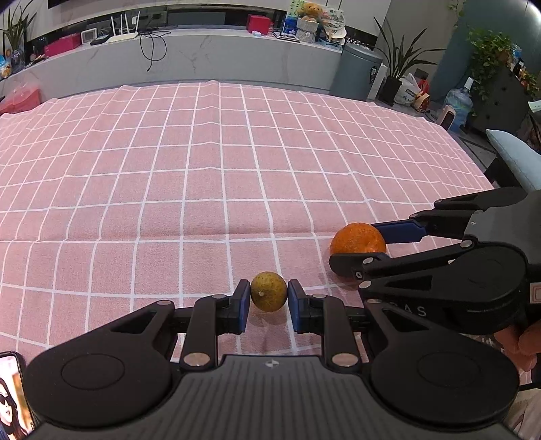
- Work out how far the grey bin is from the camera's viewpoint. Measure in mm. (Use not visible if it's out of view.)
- about 1224 millimetres
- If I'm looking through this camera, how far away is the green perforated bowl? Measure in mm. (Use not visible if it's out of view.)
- not visible
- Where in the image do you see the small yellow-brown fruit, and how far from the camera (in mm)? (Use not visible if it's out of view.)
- (269, 295), 154 millimetres
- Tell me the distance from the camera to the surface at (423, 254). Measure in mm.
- about 118 millimetres
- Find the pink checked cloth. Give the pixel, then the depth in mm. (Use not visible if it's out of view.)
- (203, 190), 237 millimetres
